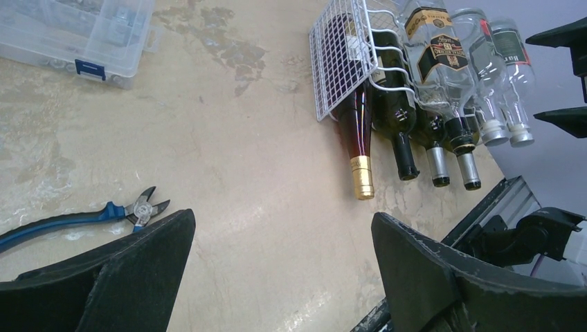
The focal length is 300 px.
The left-right offset of the wine bottle at pixel (351,112) with respect to the end effector is 3.6in to the right.
The remaining forward travel before the fingers are even with the wine bottle at pixel (351,112) is 11.7in.
